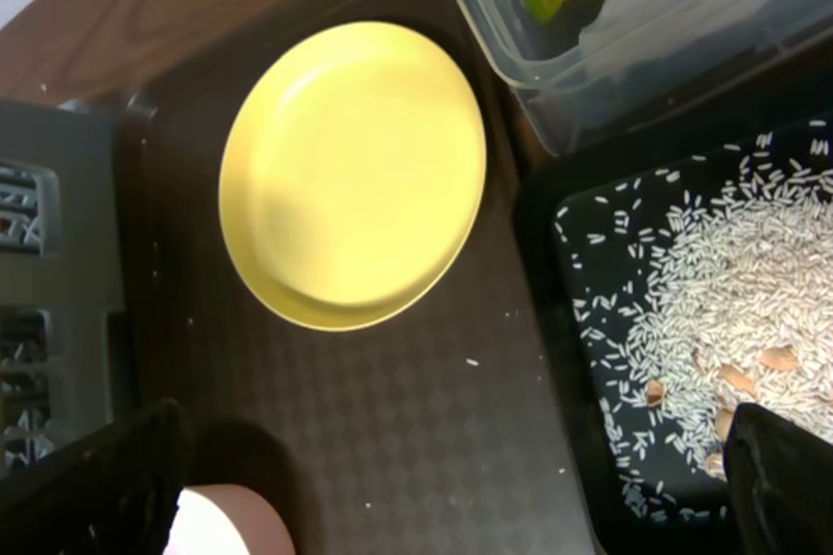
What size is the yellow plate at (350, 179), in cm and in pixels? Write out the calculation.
Actual size ~ 18.6 cm
Edges: (294, 320), (410, 31)
Size in pixels = sqrt((410 - 294)**2 + (320 - 31)**2) = 311 px
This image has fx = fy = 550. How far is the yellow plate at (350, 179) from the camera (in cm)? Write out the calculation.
Distance from the camera = focal length * actual size / size in pixels = 550 * 18.6 / 311 = 32.9 cm
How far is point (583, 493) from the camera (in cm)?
25.6
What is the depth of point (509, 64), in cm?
20.2
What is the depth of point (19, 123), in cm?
37.0
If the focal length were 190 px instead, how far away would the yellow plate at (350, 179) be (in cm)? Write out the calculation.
Distance from the camera = focal length * actual size / size in pixels = 190 * 18.6 / 311 = 11.4 cm
